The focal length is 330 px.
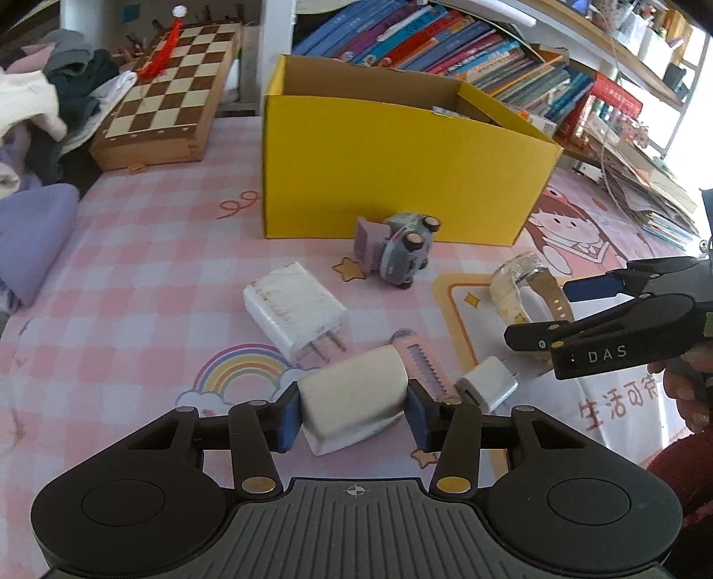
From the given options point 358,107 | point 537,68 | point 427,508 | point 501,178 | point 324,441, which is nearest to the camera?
point 427,508

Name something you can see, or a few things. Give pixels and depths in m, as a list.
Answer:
- white charger block [354, 403]: 0.127 m
- wooden chessboard [164, 93]: 0.292 m
- grey-blue toy car [405, 251]: 0.217 m
- pink utility knife [421, 356]: 0.191 m
- yellow cardboard box [392, 177]: 0.229 m
- larger white charger [296, 309]: 0.184 m

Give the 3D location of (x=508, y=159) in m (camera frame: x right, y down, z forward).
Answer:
(0.118, -0.116, 0.224)

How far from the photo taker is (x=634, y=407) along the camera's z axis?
0.205 metres

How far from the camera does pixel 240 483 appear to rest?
0.060 m

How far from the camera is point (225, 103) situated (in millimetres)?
464

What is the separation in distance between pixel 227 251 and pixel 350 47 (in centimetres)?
44.6

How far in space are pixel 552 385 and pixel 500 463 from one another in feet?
0.261

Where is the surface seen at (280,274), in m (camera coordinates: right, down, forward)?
(-0.047, -0.020, 0.199)

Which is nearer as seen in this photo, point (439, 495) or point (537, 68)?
point (439, 495)

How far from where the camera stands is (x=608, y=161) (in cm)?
45.8

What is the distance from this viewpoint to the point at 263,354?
192mm

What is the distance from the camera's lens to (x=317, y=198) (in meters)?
0.234

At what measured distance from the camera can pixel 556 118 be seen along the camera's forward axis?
548mm

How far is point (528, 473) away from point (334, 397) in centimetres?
8.3

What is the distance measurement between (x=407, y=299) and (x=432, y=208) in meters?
0.080

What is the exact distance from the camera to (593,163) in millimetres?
551

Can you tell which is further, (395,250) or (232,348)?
(395,250)
